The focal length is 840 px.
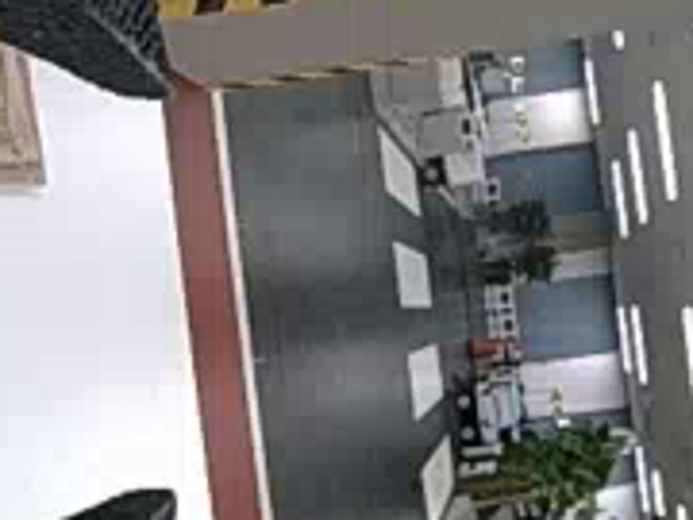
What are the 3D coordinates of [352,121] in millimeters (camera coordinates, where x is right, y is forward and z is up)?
(65, 5969, 966)

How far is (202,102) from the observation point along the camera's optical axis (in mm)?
3211

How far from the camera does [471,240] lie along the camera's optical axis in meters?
10.06

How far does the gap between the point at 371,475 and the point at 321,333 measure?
3.691 ft

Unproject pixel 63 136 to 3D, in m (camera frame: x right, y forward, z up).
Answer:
(-0.176, 0.577, 0.078)

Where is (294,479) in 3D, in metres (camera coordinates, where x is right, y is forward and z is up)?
(-0.208, 3.625, -0.937)

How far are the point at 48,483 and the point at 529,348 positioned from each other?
9.71m

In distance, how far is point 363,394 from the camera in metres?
5.05

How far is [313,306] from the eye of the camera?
14.202 ft

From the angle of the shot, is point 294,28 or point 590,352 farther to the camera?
point 590,352

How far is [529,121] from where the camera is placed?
974.7cm

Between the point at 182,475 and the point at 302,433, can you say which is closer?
the point at 182,475

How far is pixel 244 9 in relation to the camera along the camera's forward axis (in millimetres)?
2344

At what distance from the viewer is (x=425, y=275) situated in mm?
8285

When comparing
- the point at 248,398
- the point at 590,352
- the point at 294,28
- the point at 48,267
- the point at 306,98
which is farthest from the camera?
the point at 590,352

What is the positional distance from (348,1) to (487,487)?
715.1 cm

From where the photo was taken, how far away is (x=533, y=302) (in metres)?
9.89

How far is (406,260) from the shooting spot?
741.2 cm

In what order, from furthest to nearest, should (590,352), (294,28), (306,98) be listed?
(590,352)
(306,98)
(294,28)

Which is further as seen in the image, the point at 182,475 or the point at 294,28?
the point at 294,28

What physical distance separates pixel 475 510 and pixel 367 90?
469.3 cm

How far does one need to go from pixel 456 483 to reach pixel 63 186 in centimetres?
835.7

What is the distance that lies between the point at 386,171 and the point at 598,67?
13.173 feet
